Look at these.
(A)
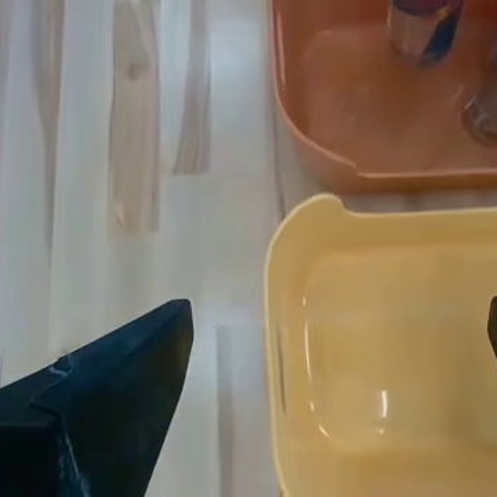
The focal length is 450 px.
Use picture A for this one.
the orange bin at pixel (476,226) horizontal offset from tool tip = 112 mm right.
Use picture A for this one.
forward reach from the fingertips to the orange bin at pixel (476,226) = 216 mm.
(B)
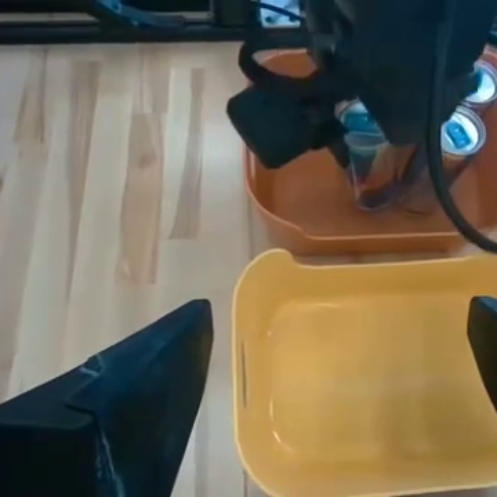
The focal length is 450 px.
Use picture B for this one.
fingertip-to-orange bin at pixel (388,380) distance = 352 mm.
